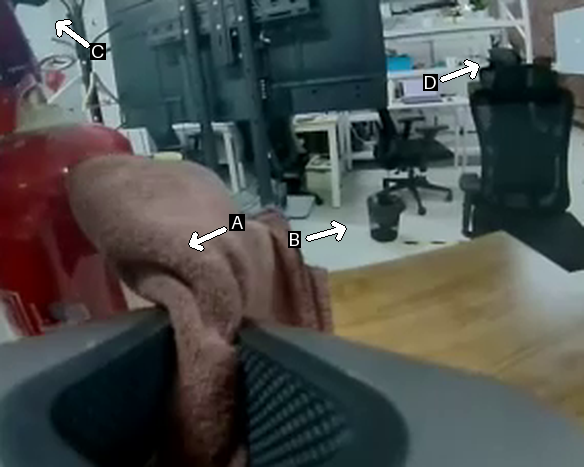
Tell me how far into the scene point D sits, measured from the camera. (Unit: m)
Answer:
2.69 m.
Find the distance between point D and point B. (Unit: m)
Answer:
2.15 m.
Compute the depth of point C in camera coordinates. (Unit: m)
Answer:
1.48 m.
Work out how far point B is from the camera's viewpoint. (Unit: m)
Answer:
2.34 m.
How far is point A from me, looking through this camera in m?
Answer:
0.10 m.
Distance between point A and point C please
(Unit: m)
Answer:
2.63 m.
